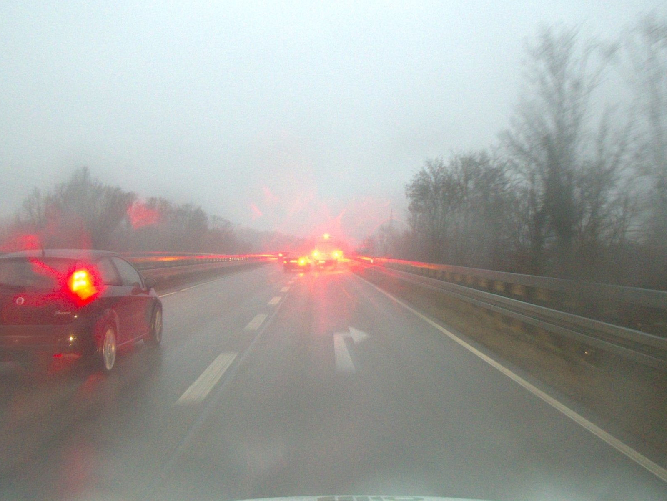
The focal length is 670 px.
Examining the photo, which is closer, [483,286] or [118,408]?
[118,408]

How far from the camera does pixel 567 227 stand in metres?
20.0

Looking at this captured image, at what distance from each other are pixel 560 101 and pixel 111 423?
17.8 m

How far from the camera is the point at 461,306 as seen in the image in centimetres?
1778

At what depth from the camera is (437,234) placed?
41.6 m

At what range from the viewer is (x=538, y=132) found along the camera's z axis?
20157mm

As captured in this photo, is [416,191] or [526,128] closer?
[526,128]

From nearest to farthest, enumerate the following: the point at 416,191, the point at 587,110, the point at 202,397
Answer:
the point at 202,397 → the point at 587,110 → the point at 416,191

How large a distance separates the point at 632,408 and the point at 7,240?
241 inches

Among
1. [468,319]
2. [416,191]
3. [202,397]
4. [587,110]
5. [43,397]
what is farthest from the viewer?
[416,191]

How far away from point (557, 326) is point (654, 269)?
327 inches

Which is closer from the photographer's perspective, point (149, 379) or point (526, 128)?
point (149, 379)

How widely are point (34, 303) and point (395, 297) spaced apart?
16.3 meters

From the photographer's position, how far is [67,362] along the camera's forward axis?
6.68m

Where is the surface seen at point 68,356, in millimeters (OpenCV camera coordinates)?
(-2619, 998, 6663)

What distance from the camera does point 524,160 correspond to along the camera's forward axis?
22.2m

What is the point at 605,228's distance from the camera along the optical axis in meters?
23.1

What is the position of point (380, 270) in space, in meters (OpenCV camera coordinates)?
(2.92, 1.18, 41.83)

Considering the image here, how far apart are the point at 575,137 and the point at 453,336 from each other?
419 inches

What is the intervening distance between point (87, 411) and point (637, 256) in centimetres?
1417

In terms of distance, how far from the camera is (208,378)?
798 centimetres

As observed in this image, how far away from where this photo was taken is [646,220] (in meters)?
16.7

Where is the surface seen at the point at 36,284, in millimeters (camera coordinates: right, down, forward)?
(-2910, 320, 6597)
